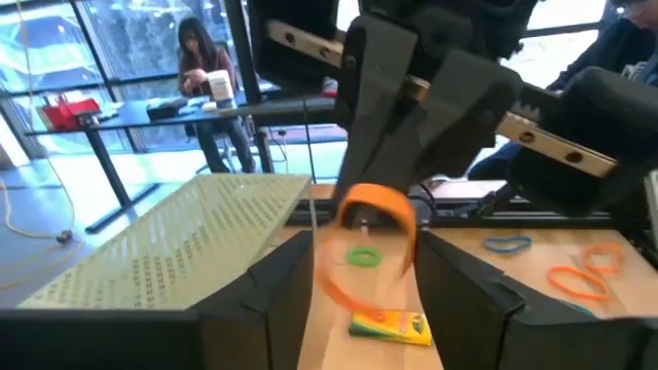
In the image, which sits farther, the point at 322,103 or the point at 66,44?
the point at 66,44

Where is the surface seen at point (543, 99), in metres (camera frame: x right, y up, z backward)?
(0.088, 0.037, -0.138)

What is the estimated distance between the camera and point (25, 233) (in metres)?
2.419

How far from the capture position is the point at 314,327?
433 millimetres

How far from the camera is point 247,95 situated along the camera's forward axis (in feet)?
3.299

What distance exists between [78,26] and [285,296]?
3.879m

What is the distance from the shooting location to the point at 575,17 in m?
2.077

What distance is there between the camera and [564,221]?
1.772 feet

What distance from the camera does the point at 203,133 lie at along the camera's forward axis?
2410mm

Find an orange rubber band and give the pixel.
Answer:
(372,222)

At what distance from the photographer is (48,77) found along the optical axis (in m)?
3.069

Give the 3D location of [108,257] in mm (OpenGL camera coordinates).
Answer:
(-264, -82, -389)

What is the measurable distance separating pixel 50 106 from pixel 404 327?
2589 millimetres

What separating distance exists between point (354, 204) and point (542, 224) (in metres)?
0.566

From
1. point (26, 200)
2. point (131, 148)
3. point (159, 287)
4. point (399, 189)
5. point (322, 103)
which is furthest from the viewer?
point (131, 148)

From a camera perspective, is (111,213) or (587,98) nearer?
(587,98)

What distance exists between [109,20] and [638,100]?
3707mm

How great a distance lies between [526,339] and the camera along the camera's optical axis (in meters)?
0.054
